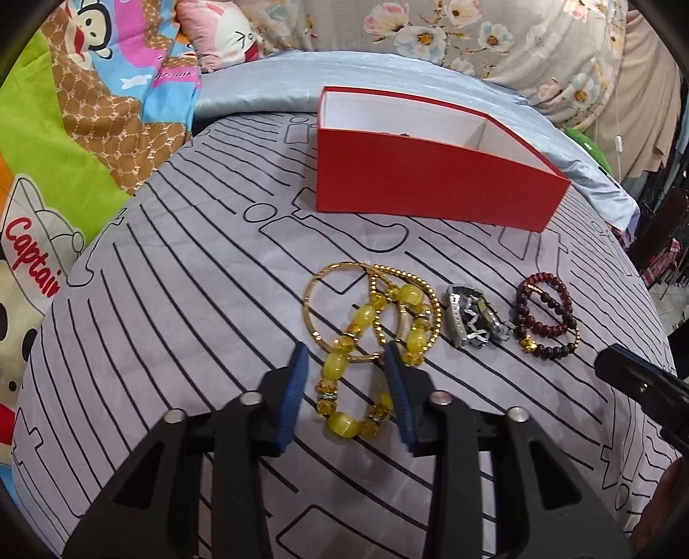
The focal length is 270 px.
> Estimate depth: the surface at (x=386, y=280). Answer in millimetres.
Roughly 158 millimetres.
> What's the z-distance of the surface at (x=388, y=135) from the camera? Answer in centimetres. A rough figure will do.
Roughly 15 centimetres.
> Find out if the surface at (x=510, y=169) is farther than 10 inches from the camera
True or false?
false
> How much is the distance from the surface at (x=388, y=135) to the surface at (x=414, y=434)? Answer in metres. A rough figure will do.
Somewhere around 0.16 metres.
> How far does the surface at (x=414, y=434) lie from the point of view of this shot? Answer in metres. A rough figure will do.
Close to 0.07 metres.
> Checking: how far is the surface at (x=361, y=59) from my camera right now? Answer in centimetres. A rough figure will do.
73 centimetres from the camera.
